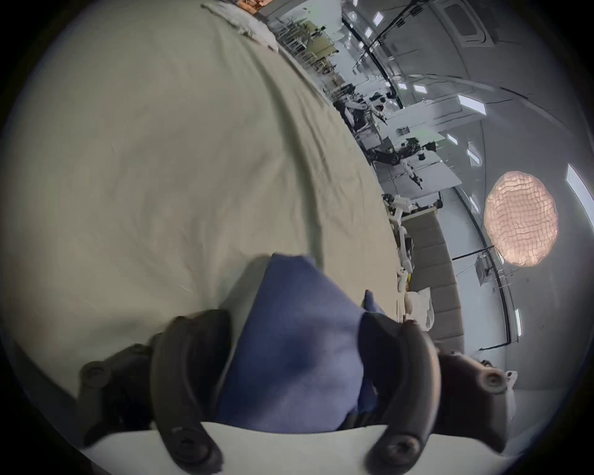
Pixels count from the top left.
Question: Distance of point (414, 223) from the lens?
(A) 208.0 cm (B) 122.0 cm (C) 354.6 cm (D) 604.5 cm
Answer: B

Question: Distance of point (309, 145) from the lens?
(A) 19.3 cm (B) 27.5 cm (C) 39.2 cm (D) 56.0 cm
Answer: B

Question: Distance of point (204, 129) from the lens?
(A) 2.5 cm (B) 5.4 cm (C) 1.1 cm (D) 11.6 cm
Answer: D

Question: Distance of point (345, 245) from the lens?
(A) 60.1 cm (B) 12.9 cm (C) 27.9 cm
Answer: C

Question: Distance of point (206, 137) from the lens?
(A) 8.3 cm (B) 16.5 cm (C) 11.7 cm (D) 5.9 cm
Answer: C

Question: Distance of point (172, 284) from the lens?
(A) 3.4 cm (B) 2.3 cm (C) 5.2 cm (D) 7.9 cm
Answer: D

